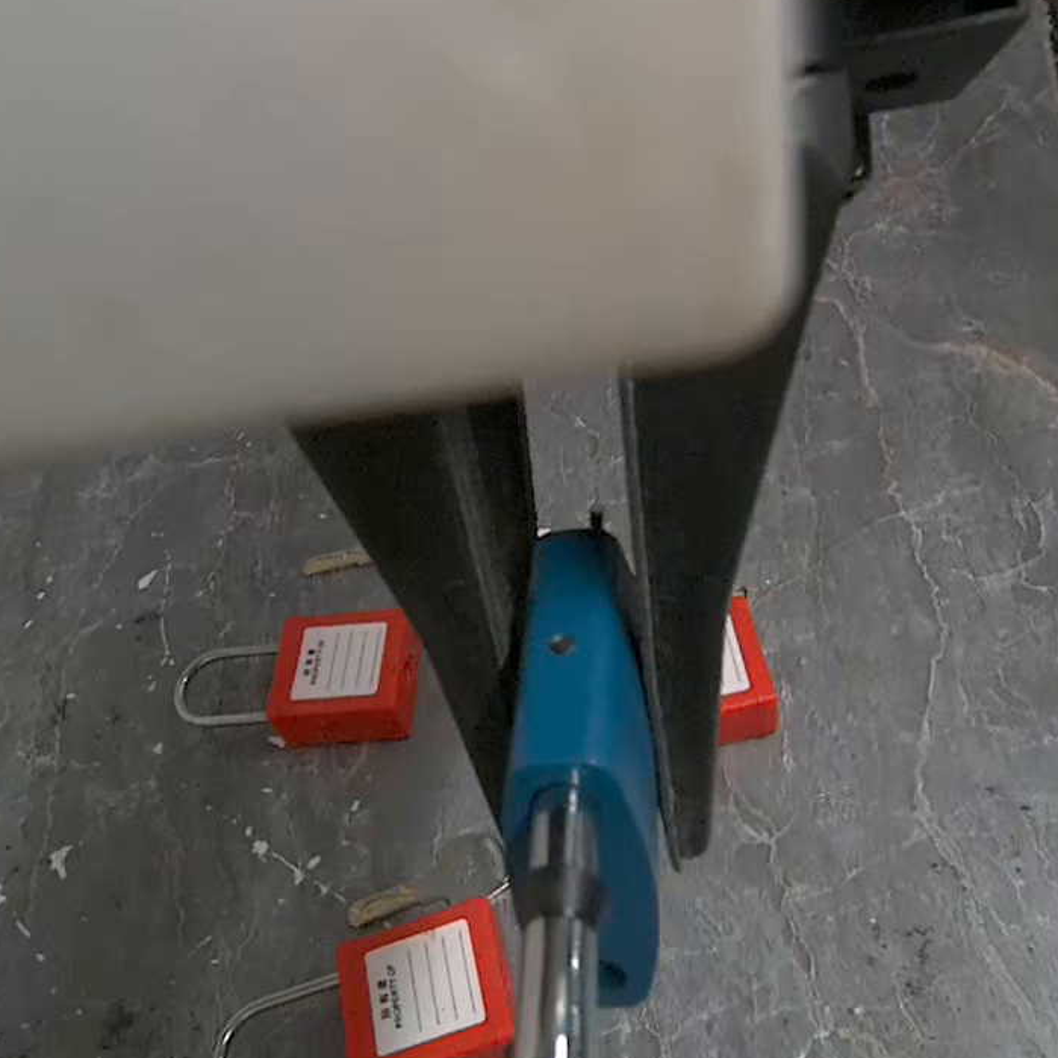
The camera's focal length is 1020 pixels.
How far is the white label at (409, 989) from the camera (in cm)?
27.6
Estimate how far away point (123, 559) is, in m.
0.419
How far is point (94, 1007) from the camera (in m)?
0.314
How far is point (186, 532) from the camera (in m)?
0.421
